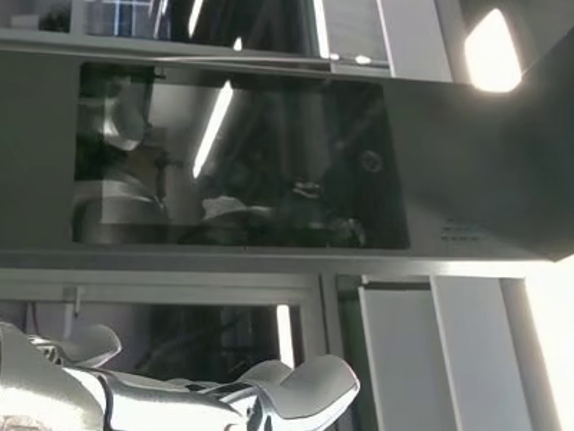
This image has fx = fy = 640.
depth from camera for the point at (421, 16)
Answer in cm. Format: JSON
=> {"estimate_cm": 350.9}
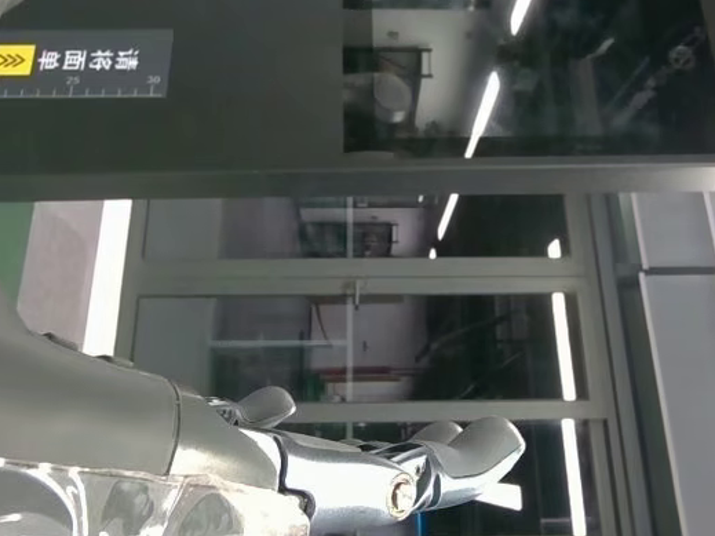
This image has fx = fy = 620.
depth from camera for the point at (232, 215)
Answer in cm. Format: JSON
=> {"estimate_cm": 346.1}
